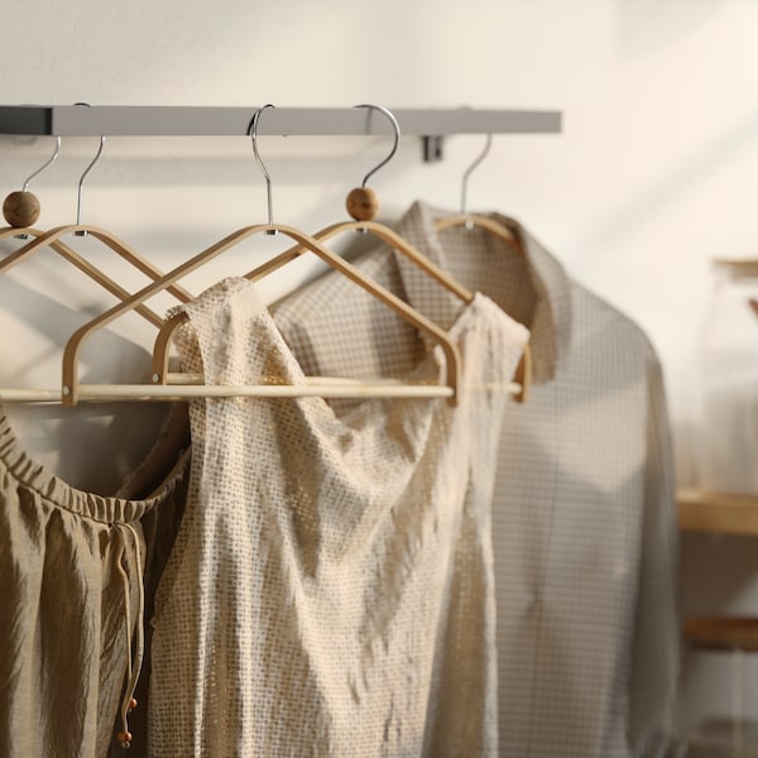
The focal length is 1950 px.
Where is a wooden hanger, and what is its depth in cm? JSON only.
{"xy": [259, 389], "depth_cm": 192.9}
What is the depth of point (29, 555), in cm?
185.2
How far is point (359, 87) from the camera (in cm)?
222.7
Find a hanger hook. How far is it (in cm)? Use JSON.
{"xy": [262, 163], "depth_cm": 198.7}
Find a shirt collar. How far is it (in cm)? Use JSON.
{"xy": [498, 284], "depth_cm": 229.4}
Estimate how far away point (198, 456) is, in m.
1.943
